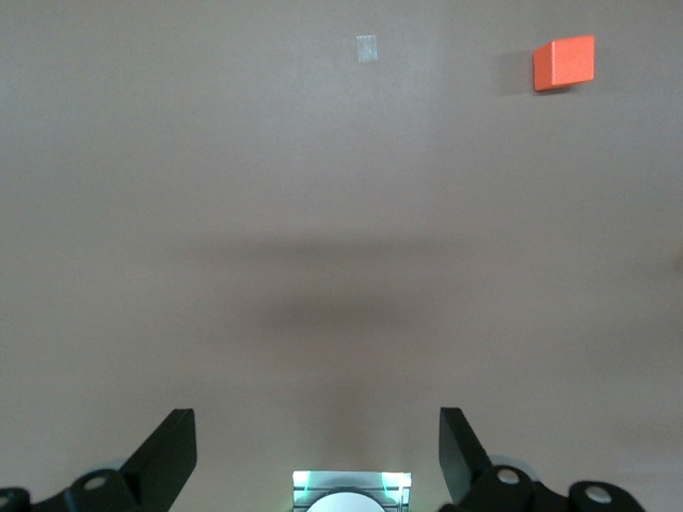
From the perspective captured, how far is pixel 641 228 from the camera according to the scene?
22.67 inches

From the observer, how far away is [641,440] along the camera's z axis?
673 mm

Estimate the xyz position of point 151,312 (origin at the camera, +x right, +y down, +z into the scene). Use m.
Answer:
(-0.283, 0.075, 0.600)

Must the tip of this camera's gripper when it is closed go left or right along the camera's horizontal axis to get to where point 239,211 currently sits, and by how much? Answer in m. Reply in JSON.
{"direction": "left", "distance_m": 0.133}

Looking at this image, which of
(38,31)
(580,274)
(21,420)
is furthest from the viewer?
(21,420)

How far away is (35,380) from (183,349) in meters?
0.238

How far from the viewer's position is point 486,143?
54.2 cm

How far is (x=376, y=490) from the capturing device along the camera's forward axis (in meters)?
0.694

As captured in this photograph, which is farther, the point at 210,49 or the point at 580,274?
the point at 580,274

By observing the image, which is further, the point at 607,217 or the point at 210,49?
the point at 607,217

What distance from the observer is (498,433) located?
66.5 cm

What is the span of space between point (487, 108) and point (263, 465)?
639 millimetres

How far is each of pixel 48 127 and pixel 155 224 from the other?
0.177 meters

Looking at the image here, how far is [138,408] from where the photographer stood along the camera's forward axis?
0.644m

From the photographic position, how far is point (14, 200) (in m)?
0.554

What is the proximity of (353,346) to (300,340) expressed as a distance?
3.15 inches

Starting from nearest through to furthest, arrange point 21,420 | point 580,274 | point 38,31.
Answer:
point 38,31, point 580,274, point 21,420

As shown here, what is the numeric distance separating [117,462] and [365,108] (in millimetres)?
674

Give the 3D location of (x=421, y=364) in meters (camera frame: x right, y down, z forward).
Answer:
(0.116, 0.158, 0.629)

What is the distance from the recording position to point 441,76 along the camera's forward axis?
51.8 centimetres

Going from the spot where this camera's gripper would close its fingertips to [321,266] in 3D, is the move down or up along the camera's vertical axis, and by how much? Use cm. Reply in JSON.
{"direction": "up", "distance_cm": 5.4}

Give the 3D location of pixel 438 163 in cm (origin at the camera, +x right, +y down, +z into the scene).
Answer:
(12.4, -12.9, 54.8)

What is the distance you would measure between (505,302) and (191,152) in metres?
0.485

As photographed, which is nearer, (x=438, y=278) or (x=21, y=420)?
(x=438, y=278)

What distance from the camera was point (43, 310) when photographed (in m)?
0.598

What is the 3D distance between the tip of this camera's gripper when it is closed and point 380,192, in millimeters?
426

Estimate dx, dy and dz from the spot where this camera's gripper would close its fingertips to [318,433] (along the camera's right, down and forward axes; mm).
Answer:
(-32, 215, 497)
